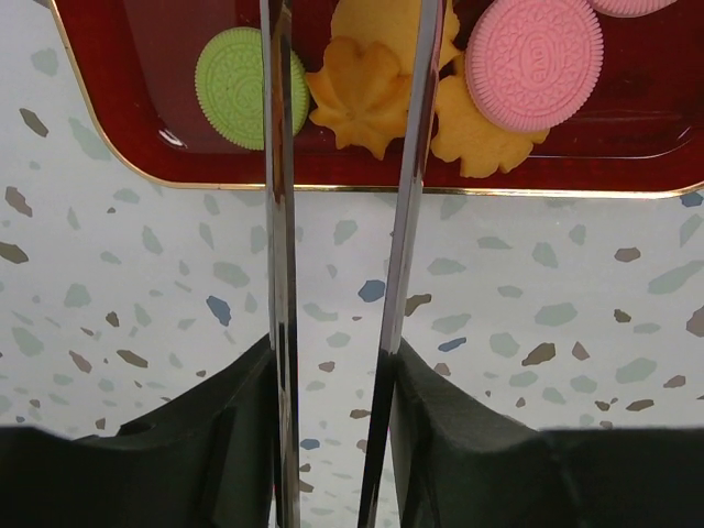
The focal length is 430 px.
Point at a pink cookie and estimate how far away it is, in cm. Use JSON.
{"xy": [536, 50], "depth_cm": 13.3}
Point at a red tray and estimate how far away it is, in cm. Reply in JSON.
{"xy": [634, 142], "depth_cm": 16.0}
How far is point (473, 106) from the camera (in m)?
0.143
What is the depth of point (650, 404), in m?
0.234
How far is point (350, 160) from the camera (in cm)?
17.4
